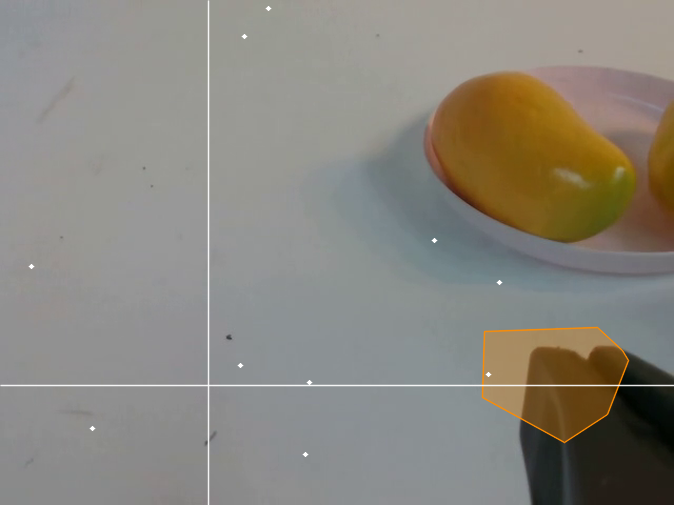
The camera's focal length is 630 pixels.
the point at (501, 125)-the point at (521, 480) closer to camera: the point at (521, 480)
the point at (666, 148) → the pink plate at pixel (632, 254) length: 59 millimeters
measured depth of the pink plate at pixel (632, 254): 284 millimeters
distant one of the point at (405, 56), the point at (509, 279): the point at (405, 56)
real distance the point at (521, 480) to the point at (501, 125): 156 millimeters
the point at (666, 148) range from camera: 303 millimeters
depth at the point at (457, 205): 319 millimeters
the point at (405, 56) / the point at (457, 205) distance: 200 millimeters
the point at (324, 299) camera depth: 299 millimeters
